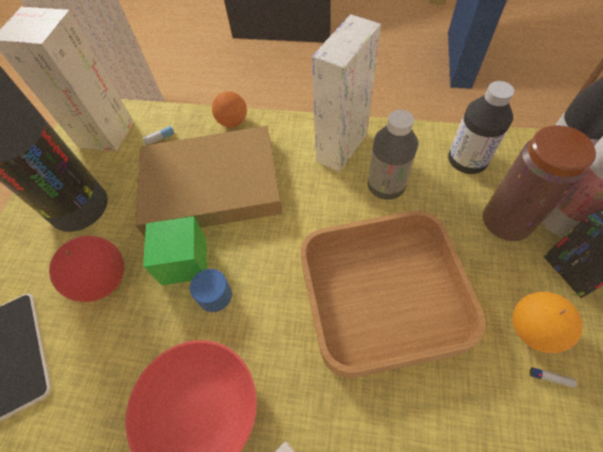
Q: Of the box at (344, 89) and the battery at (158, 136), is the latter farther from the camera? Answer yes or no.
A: Yes.
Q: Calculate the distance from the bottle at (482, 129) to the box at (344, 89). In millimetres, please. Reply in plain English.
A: It comes to 192 millimeters.
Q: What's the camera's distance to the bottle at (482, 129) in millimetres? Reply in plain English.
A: Its depth is about 506 millimeters.
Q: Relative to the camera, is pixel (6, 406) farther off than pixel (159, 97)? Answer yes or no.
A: No.
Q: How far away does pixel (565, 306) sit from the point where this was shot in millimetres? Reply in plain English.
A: Somewhere near 416 millimeters.
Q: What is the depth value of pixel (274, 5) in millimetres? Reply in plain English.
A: Estimated at 1972 millimeters.
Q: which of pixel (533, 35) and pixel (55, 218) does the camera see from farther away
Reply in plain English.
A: I'd go with pixel (533, 35).
